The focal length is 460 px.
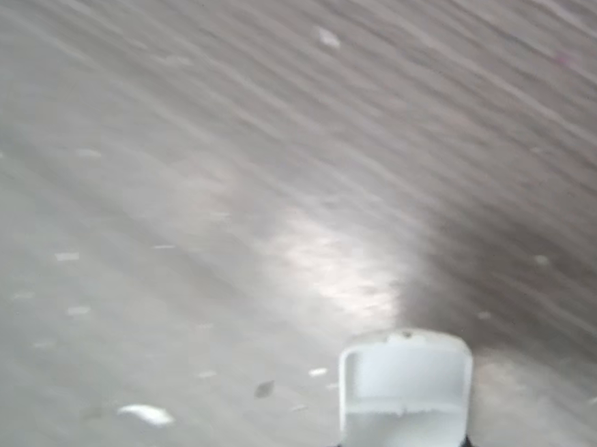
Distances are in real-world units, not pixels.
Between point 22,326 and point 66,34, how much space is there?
94mm

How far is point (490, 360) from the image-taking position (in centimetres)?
11.0

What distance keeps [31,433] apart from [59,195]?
0.09 m

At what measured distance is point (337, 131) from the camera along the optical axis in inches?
4.36

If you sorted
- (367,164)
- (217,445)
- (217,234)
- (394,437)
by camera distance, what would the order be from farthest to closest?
1. (217,445)
2. (217,234)
3. (367,164)
4. (394,437)

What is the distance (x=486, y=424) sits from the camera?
0.12 metres

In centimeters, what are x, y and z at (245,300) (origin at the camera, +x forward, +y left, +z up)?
(13.6, 1.4, -2.0)

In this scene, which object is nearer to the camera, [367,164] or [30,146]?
[367,164]

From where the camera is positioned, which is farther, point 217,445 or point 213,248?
point 217,445

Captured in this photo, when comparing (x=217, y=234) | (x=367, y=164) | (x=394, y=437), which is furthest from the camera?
(x=217, y=234)

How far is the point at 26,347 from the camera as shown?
0.18 m

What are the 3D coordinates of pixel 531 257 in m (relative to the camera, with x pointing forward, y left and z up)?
(0.098, -0.054, -0.008)

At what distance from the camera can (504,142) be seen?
9.4 centimetres

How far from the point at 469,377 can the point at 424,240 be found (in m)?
0.04

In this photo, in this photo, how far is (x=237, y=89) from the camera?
11.9 cm

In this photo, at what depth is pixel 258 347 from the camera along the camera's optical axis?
5.48 inches

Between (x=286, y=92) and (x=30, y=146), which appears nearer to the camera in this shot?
(x=286, y=92)

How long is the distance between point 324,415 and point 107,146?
9.4 centimetres

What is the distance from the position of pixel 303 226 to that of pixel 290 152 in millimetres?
18

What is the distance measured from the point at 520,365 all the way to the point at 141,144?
0.11 meters

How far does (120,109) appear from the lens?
13.5cm

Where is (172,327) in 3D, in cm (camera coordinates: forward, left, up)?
(15.0, 3.5, -2.9)

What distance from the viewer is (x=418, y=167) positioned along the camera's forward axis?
0.10 metres
